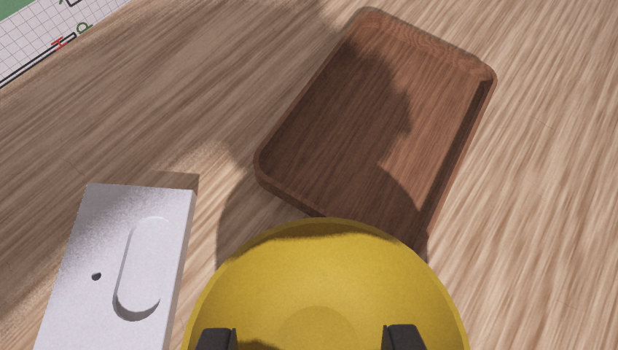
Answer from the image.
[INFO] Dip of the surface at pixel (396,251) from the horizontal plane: 84 deg
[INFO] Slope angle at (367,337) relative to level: 12 deg
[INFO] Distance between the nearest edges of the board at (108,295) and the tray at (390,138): 42 mm
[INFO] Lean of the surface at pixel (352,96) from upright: 90 deg
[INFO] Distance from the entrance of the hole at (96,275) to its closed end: 7 mm
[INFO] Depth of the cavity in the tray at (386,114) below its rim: 14 mm
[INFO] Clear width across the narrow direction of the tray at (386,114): 121 mm
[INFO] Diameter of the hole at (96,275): 5 mm
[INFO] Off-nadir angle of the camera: 24 deg
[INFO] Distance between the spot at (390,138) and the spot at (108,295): 213 mm
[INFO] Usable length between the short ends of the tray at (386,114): 180 mm
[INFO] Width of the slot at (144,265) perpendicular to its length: 27 mm
